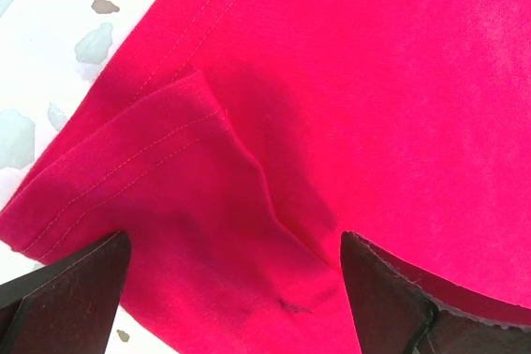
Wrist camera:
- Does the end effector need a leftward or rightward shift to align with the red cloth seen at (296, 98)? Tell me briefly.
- Should be right.
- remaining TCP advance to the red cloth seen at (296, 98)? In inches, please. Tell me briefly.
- Estimated 1.5 inches.
